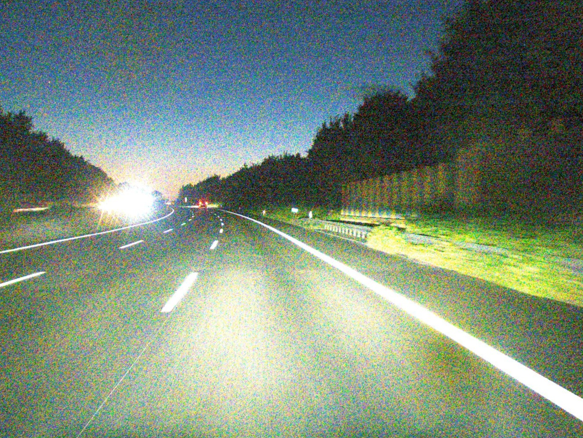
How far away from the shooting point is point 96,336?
27.5 ft

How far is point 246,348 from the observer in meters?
7.84

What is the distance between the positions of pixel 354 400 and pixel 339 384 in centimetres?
47

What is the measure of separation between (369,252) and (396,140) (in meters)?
27.7

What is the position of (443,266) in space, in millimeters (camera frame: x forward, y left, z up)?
(19752, -4271, -1266)

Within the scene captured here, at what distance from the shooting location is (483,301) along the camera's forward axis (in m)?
12.1

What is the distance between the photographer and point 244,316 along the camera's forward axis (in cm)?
1028

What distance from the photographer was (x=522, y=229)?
1653 centimetres

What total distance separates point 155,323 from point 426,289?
21.3 ft

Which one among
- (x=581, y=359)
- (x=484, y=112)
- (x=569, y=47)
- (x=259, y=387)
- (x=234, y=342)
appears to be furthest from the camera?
(x=484, y=112)

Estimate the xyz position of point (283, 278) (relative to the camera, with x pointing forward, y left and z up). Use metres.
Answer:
(16.21, 0.19, -1.30)

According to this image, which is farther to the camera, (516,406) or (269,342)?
(269,342)

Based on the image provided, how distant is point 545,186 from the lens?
17.4 metres

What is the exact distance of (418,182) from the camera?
31100mm

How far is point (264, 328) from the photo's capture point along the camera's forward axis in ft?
30.1

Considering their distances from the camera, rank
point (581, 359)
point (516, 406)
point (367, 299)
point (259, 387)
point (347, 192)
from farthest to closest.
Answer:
1. point (347, 192)
2. point (367, 299)
3. point (581, 359)
4. point (259, 387)
5. point (516, 406)

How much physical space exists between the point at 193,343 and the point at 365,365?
2.15 meters

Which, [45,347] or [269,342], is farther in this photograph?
[269,342]

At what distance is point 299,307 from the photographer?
11236 mm

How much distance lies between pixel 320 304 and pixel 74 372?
18.4 feet

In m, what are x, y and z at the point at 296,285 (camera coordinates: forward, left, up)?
(14.46, -0.11, -1.31)

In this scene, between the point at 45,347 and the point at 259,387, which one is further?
the point at 45,347

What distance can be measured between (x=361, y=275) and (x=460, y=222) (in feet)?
15.3
